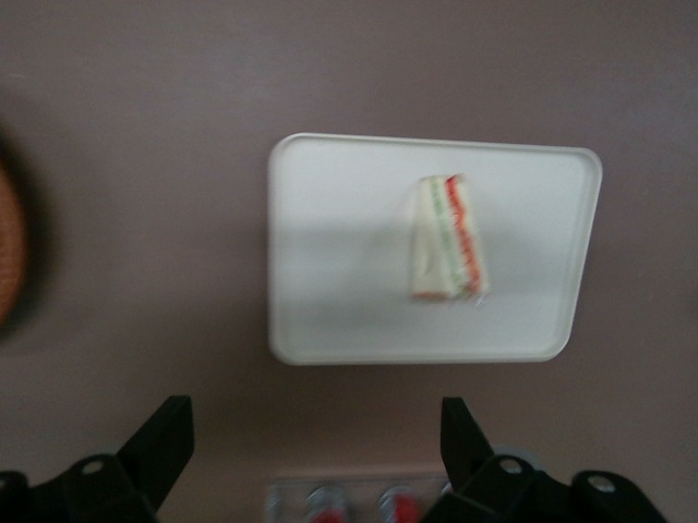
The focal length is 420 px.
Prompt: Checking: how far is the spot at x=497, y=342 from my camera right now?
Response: 544 millimetres

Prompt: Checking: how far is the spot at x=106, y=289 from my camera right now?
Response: 467 millimetres

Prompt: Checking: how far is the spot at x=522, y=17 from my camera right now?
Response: 441 millimetres

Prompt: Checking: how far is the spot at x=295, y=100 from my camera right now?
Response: 438 millimetres

